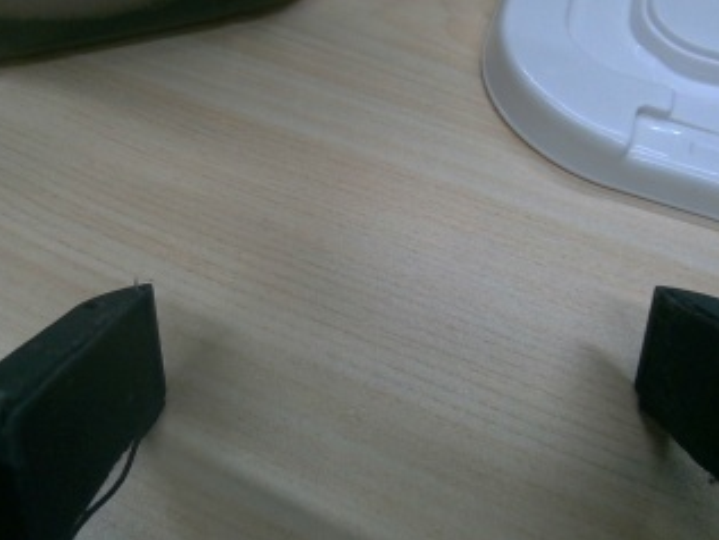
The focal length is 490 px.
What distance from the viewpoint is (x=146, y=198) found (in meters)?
0.118

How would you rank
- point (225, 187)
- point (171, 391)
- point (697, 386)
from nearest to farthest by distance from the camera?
point (697, 386) < point (171, 391) < point (225, 187)

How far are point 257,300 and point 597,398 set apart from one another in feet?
0.237

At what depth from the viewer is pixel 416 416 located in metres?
0.096

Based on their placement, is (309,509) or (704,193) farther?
(704,193)

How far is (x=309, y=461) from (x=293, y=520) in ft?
0.033

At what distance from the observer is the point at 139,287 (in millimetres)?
79

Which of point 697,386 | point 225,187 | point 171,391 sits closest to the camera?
point 697,386

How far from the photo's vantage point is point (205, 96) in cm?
13.4

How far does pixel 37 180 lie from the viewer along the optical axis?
12.1 cm

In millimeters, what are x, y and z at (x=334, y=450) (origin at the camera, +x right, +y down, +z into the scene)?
(-5, 34, 93)

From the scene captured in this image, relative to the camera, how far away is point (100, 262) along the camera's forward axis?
0.363ft

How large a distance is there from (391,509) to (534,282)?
0.056 m

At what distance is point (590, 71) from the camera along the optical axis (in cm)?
12.1

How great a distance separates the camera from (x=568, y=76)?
12.0cm

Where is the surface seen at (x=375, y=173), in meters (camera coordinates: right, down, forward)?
(0.004, -0.024, 0.122)

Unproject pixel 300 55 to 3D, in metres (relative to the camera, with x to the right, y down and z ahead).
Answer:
(-0.017, -0.062, 0.141)

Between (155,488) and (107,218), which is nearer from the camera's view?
(155,488)

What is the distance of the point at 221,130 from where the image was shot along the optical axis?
0.420 feet

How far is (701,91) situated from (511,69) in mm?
49

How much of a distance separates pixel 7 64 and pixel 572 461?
176 mm

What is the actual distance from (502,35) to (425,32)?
27 millimetres
